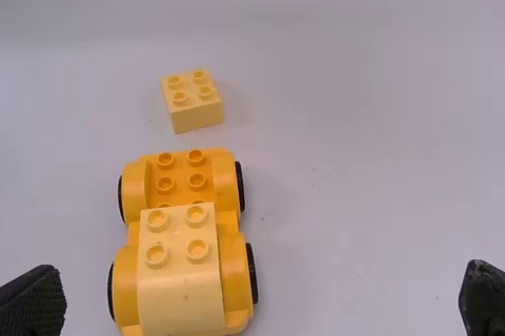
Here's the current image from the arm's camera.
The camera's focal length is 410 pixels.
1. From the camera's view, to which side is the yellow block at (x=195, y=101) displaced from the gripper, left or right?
left
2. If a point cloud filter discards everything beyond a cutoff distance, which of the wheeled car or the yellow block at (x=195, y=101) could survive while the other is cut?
the wheeled car
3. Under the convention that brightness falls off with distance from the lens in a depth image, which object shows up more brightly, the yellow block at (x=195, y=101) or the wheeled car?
the wheeled car
